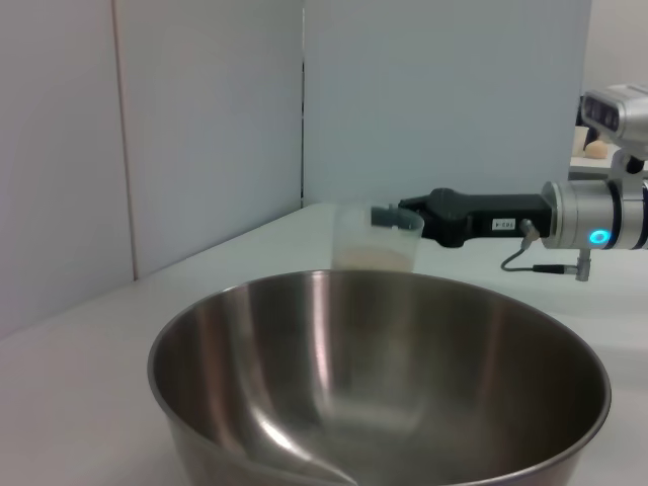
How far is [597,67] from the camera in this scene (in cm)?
246.5

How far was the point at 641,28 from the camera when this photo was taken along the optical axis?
93.67 inches

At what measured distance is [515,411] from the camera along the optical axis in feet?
1.120

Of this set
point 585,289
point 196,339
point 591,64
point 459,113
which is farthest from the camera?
point 591,64

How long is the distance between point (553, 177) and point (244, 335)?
0.642 meters

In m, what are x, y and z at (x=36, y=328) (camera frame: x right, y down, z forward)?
(-0.237, 0.070, 0.527)

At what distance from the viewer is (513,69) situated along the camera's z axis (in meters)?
0.847

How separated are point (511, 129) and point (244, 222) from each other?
395 millimetres

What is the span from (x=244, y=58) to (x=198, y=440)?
24.55 inches

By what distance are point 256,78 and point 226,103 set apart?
0.260ft

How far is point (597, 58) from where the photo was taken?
96.70 inches

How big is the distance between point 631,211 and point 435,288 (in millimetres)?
196

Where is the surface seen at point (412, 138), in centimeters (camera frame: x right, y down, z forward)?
(14.1, -15.9, 91.5)

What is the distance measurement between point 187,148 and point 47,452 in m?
0.396

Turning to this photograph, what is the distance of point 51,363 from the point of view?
0.469m

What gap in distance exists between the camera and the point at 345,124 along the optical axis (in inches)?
36.97

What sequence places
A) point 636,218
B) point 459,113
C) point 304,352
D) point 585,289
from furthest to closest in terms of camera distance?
point 459,113, point 585,289, point 636,218, point 304,352

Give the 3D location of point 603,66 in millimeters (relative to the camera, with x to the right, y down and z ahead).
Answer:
(1129, -708, 2455)

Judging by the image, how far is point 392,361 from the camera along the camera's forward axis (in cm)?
40.1

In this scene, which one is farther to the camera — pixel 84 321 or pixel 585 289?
pixel 585 289

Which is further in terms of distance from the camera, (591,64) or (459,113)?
(591,64)

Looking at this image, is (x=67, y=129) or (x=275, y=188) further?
(x=275, y=188)

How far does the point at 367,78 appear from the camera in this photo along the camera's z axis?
911mm
